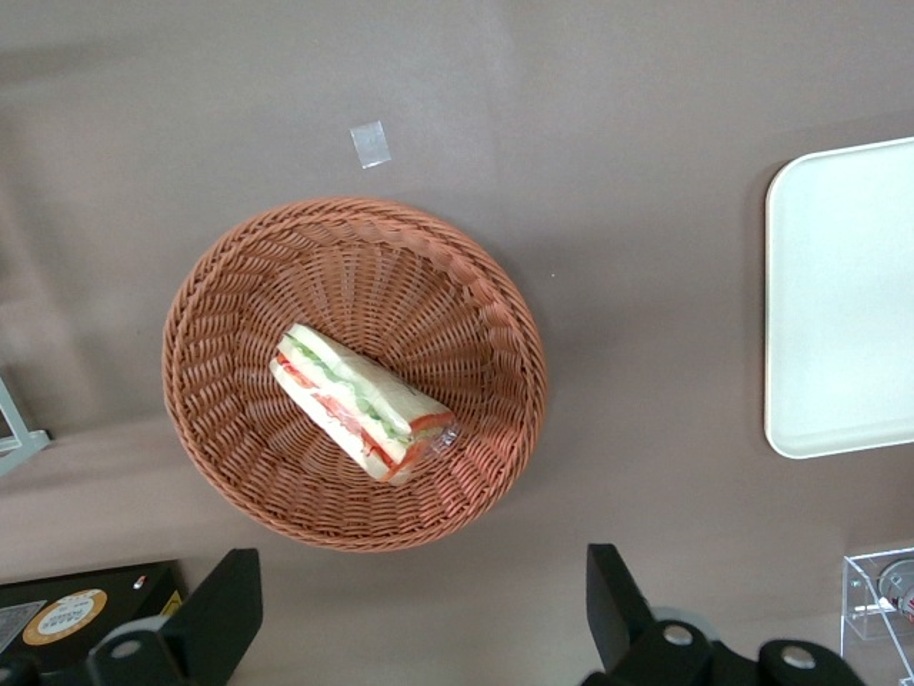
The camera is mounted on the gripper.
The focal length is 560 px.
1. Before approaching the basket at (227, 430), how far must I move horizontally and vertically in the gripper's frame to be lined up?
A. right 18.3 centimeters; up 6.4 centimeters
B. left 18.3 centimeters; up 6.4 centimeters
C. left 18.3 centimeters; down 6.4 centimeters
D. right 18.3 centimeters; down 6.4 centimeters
C
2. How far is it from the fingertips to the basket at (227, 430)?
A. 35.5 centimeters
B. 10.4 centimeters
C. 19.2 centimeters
A
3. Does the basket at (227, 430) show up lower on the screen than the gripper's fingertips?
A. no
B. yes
A
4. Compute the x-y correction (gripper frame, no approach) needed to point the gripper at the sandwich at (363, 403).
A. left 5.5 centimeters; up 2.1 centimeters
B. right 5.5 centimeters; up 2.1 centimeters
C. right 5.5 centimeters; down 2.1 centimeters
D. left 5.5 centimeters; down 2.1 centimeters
D
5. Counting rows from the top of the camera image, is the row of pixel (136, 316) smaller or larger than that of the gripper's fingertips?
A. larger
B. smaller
B
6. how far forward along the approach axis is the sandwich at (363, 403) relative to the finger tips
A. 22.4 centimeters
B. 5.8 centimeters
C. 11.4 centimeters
A
